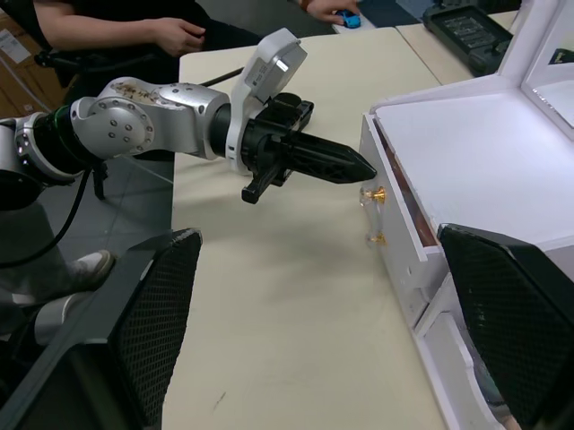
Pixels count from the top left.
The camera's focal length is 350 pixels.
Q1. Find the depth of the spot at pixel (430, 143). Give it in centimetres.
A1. 26.6

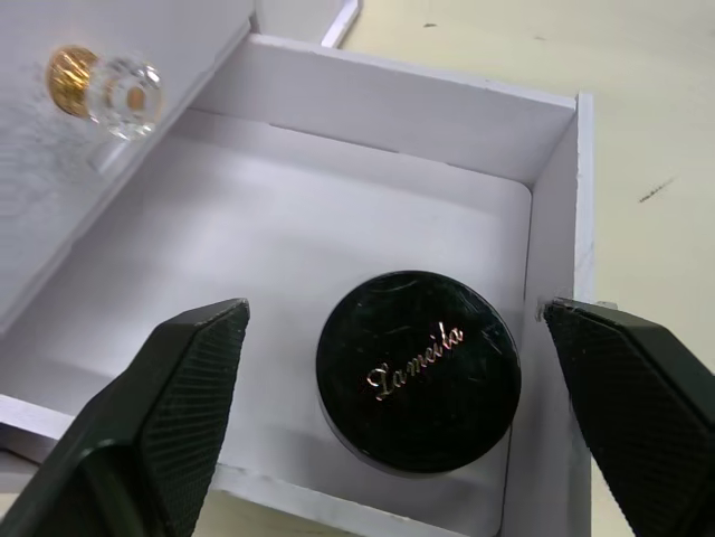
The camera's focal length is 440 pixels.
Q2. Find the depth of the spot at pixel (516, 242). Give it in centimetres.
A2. 16.0

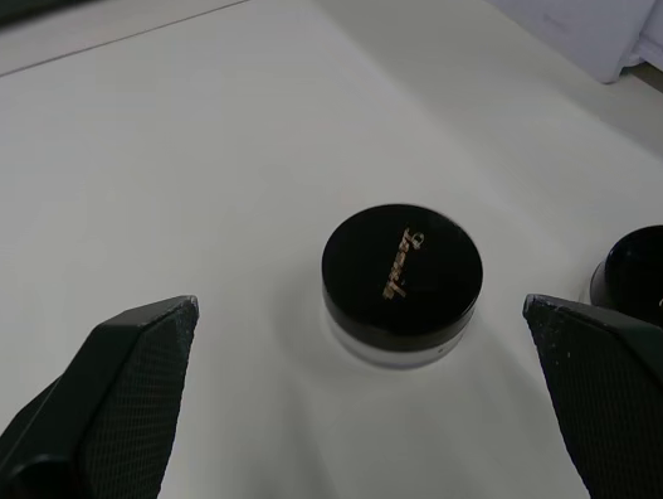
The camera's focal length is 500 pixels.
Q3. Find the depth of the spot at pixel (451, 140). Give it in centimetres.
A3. 24.1

